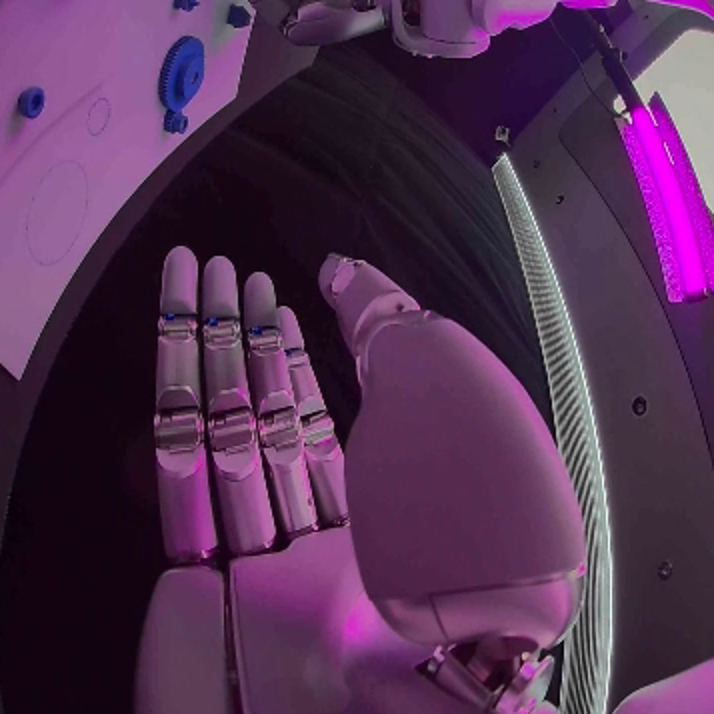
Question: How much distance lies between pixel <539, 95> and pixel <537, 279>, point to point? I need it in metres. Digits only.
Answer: 1.886

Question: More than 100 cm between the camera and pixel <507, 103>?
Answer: yep

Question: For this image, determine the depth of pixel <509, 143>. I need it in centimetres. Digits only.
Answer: 241.2

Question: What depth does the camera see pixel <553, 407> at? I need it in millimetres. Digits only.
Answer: 1233

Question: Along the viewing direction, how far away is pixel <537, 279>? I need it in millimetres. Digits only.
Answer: 1622

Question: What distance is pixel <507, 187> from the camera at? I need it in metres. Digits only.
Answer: 2.251

